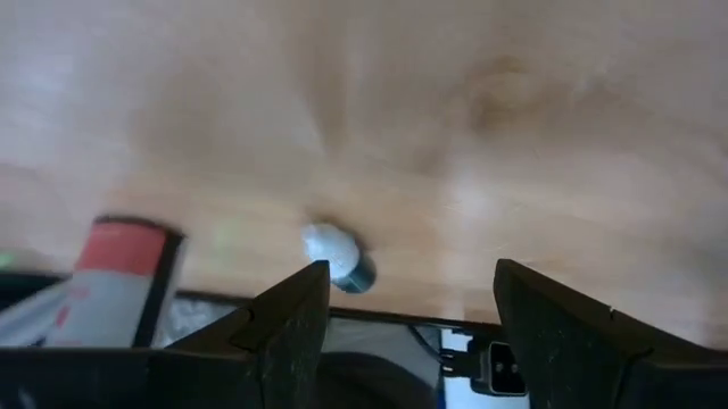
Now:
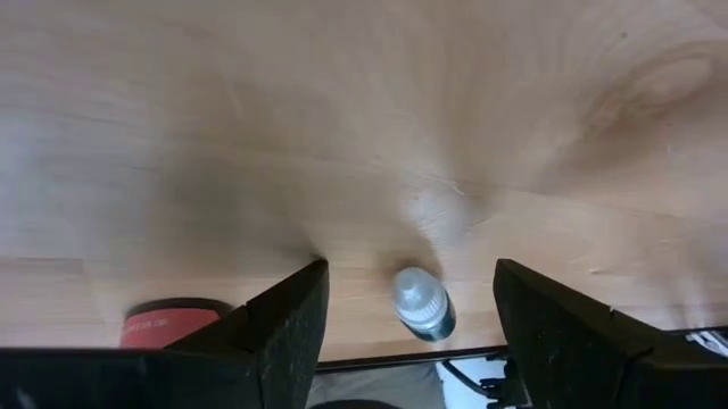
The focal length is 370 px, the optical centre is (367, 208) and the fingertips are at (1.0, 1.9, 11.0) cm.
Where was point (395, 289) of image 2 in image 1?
[307, 236]
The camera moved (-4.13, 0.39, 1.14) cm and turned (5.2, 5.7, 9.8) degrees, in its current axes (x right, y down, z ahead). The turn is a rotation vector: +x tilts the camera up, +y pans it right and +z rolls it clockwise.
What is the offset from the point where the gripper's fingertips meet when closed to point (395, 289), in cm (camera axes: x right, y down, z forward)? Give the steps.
In image 1: (307, 236)
Lens distortion: small
With the camera's turn undone = (307, 236) rotated by (-5.2, -5.7, -9.8) degrees = (276, 284)
Disparity in x = 276 − 395 = -119 px
Pixels from centre = 276 − 367 = -91 px
Depth = (focal length × move right − pixels from centre × move ahead) / disparity = (370 × (-4.13) − (-91) × 1.14) / (-119) = (-1528.1 − (-103.74)) / (-119) = -1424.36 / (-119) = 12.0 cm
Right of the camera = (x − centre x) × depth / focal length = (395 − 367) × 12.0 / 370 = 0.9 cm
Down from the camera = (y − centre y) × depth / focal length = (289 − 208) × 12.0 / 370 = 2.6 cm
From the fingertips = (right, down, depth) − fingertips = (0.9, 2.6, 12.0) − (1.0, 1.9, 11.0) = (-0.1, 0.7, 1.0) cm
Between the fingers? maybe
